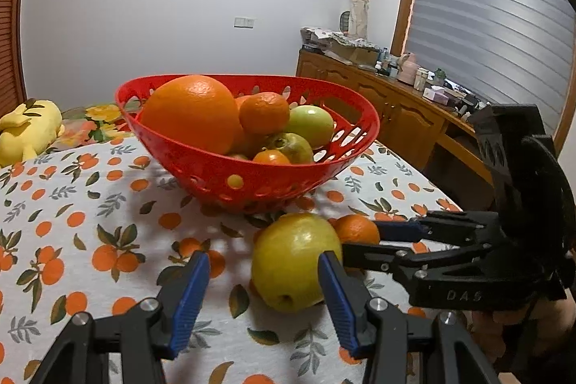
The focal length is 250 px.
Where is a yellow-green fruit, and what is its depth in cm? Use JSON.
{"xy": [296, 260], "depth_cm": 13.4}
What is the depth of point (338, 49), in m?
1.651
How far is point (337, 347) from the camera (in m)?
0.140
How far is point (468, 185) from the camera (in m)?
1.228
